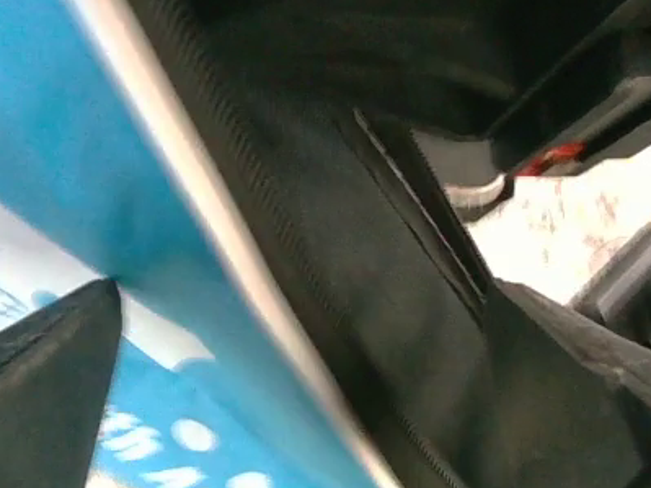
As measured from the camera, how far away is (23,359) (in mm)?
100

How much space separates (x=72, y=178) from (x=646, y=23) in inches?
4.08

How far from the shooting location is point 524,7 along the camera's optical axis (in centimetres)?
13.0

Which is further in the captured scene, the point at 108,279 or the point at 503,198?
the point at 503,198

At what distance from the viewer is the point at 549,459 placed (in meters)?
0.116

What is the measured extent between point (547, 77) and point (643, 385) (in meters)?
0.065

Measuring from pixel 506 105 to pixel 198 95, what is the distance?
0.068 m

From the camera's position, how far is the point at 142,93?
10.6 centimetres

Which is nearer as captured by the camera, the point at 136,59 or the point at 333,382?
the point at 136,59

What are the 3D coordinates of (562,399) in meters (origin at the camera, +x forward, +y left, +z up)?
(0.110, -0.037, -0.024)

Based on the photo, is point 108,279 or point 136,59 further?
point 108,279

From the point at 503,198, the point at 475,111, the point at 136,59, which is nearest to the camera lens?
the point at 136,59

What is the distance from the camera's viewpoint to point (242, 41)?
140 millimetres

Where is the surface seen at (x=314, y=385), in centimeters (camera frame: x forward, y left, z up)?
(14.0, 0.2, -2.8)

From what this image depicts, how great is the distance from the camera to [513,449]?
0.140 meters

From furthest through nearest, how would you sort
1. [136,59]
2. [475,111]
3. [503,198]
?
1. [503,198]
2. [475,111]
3. [136,59]

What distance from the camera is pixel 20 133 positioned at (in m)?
0.121

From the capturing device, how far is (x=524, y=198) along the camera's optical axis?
1.452 ft

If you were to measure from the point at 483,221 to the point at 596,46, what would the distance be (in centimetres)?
29.5

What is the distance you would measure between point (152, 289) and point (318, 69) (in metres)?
0.059

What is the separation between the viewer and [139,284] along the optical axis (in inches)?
5.63

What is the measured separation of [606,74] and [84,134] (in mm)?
90

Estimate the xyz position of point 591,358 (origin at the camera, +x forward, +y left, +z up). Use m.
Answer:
(0.101, -0.038, -0.016)
